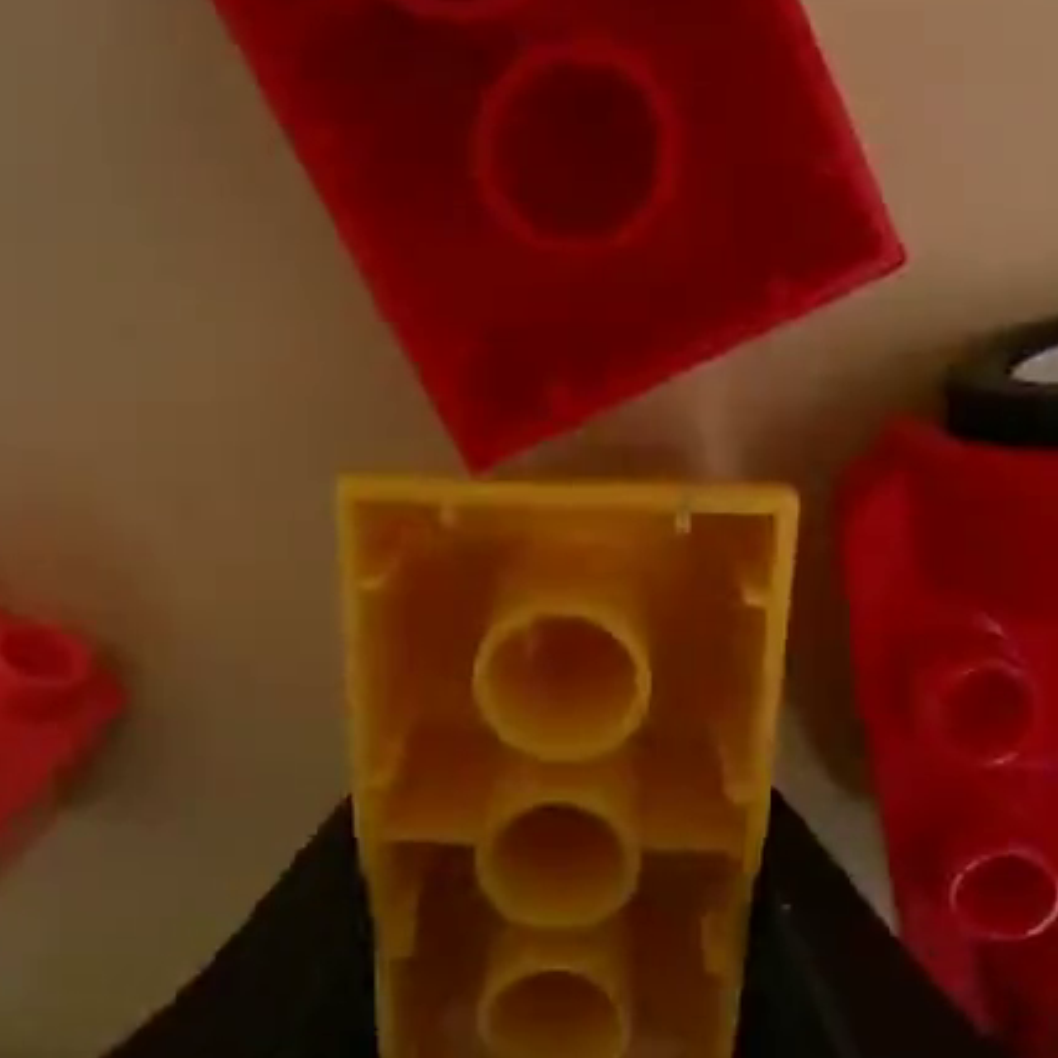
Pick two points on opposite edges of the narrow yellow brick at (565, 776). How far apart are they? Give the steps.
Real span ~ 3.1 cm
Edge pixels: (353, 776), (771, 776)
Span in the image = 771 - 353 = 418 px
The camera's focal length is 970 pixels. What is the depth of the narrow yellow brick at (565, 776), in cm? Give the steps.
Depth = focal length * real span / span in the image = 970 * 3.1 / 418 = 7.2 cm
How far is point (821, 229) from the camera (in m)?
0.063
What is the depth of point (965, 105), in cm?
7.8
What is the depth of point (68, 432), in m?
0.093
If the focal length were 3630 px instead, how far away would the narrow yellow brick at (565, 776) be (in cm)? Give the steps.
Depth = focal length * real span / span in the image = 3630 * 3.1 / 418 = 26.9 cm
